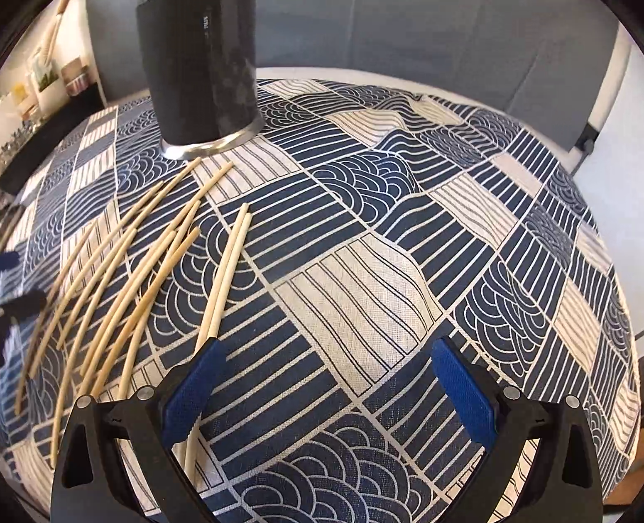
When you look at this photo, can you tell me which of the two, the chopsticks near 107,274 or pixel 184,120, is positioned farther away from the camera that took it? That would be pixel 184,120.
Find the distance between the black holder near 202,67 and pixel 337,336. Roughly 212 mm.
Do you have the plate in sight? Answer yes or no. No.
